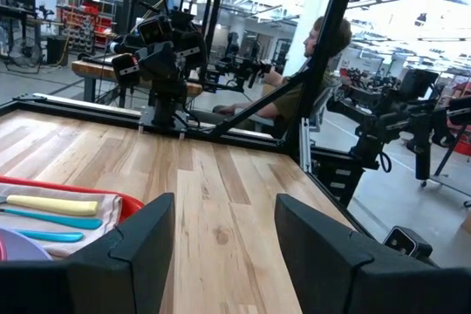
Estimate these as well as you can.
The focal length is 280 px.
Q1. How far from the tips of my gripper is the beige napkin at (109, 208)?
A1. about 29.7 cm

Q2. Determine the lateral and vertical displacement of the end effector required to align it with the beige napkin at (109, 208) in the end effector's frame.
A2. left 13.5 cm / down 13.2 cm

